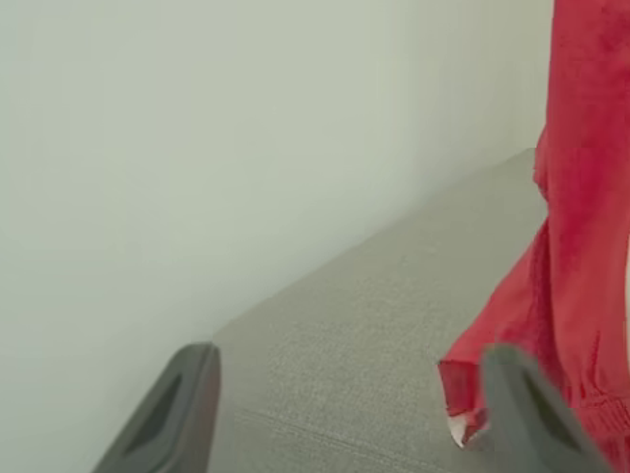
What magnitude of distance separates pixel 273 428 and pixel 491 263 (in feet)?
0.92

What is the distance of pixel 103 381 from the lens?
0.68 meters

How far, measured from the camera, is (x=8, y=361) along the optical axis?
1.939 ft

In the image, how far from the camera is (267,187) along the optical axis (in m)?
0.82

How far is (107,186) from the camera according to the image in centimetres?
64.1

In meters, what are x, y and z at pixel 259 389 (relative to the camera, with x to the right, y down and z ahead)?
(-0.043, 0.121, 0.523)

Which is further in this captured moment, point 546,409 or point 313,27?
point 313,27

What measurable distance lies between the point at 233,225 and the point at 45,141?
0.829 feet

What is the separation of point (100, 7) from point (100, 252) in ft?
0.73

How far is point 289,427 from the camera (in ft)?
1.61

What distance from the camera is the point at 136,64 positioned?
64.1cm

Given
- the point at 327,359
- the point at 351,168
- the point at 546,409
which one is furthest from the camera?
the point at 351,168

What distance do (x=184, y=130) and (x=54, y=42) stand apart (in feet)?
0.53

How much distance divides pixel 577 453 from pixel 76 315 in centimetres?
61.3

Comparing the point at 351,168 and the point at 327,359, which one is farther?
the point at 351,168

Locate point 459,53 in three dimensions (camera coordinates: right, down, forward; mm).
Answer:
(256, -321, 1163)

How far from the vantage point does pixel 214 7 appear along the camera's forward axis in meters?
0.70

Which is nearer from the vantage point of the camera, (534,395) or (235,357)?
(534,395)

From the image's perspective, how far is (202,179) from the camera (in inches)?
28.92

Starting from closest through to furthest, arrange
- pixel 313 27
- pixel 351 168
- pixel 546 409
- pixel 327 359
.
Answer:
pixel 546 409 < pixel 327 359 < pixel 313 27 < pixel 351 168

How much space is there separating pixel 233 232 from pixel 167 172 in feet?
0.41

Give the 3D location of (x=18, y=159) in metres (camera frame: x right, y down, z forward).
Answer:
(-0.244, -0.063, 0.567)

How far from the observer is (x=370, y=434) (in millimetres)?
459
